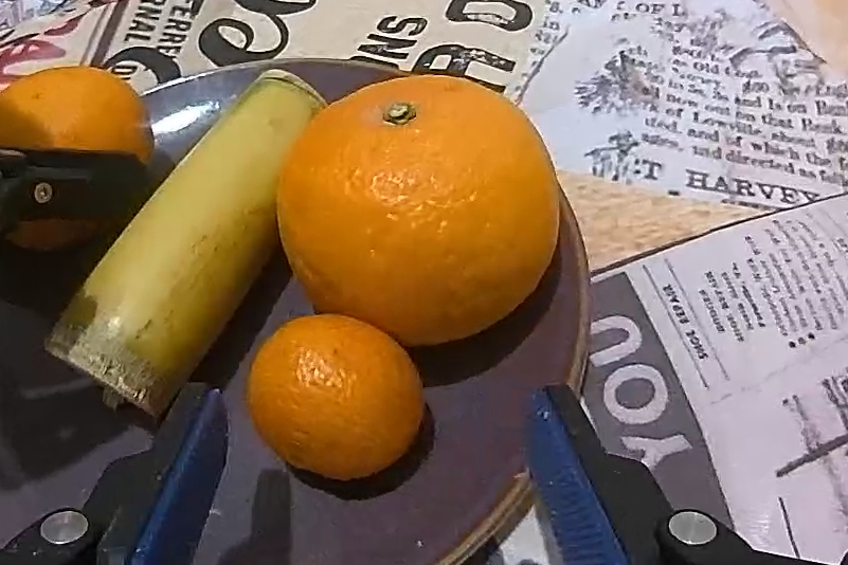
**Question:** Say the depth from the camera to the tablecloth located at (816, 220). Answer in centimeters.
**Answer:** 17.2 centimeters

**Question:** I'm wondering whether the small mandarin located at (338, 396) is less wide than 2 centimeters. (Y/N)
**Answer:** N

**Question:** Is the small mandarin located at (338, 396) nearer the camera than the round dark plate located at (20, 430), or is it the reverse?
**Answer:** the small mandarin

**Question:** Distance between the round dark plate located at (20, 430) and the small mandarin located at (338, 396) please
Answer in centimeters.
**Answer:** 10.0 centimeters

